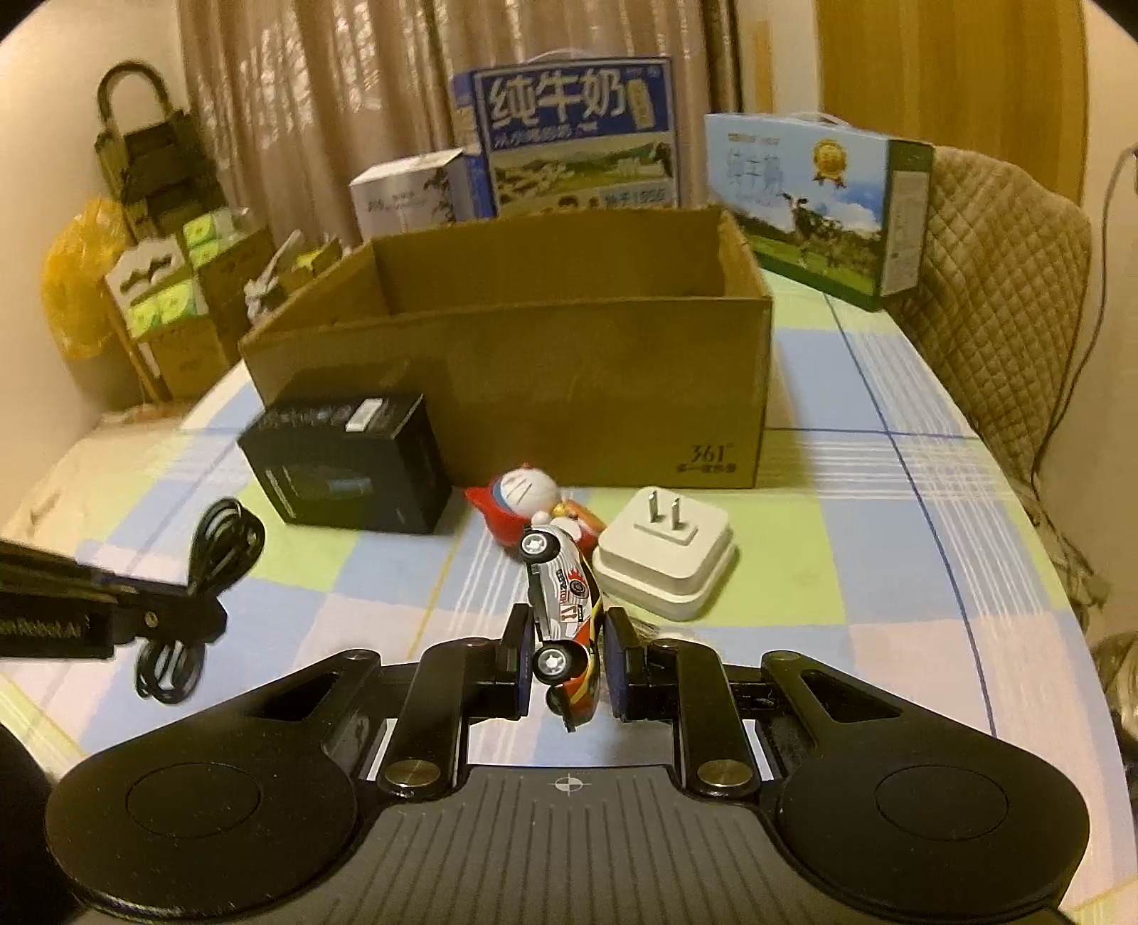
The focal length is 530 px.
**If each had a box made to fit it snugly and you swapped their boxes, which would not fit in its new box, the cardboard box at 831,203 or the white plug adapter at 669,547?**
the cardboard box

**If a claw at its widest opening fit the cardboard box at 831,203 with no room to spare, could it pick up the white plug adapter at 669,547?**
yes

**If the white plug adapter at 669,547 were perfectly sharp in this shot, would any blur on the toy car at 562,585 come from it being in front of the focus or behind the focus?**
in front of the focus

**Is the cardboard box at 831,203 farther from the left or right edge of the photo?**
left

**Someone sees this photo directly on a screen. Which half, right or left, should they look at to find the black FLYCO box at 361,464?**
left

